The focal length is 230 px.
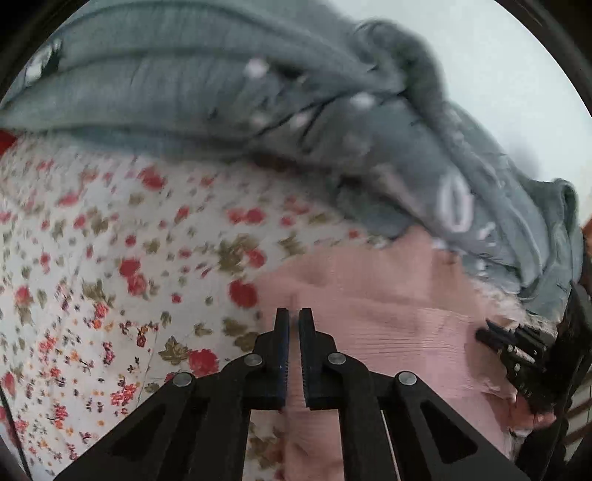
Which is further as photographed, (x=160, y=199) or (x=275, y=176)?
(x=275, y=176)

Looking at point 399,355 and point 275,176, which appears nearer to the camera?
point 399,355

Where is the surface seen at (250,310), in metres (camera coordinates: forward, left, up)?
(0.161, 0.030, -0.039)

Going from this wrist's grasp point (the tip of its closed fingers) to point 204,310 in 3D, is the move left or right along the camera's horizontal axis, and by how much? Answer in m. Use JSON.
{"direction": "left", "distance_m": 0.060}

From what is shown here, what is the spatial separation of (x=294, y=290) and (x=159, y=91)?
20.3cm

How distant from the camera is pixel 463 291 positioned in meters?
0.271

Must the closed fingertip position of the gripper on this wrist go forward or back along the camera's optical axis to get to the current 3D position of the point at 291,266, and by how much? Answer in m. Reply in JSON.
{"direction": "forward", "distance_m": 0.064}

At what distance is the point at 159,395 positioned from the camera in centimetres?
5.5

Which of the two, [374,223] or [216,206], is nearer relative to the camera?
[216,206]

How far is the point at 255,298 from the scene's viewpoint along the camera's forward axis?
16.9cm

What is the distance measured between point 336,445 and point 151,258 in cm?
18.9

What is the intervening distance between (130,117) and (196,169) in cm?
9.8

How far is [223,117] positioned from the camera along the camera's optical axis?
0.167m

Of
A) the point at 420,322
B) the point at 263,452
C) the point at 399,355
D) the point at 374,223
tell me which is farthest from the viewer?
the point at 374,223

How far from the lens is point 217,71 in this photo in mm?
134

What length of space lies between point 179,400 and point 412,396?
0.245 feet

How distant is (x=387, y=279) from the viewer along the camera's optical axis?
226 millimetres

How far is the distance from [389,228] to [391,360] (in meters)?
0.159

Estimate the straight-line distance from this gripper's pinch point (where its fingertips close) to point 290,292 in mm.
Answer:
25

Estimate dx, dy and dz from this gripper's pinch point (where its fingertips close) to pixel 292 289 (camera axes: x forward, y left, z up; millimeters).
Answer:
(24, 0, 12)

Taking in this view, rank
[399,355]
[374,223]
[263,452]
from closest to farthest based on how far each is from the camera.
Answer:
[263,452], [399,355], [374,223]

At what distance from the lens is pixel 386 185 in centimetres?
21.5

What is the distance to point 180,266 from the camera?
157 mm

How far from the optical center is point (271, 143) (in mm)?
195

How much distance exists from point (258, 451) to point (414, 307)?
0.176 metres

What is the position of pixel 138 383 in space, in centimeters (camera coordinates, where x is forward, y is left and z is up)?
(10.0, 9.5, -7.8)

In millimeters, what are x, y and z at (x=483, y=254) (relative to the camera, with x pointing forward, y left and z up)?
(282, -319, 5)
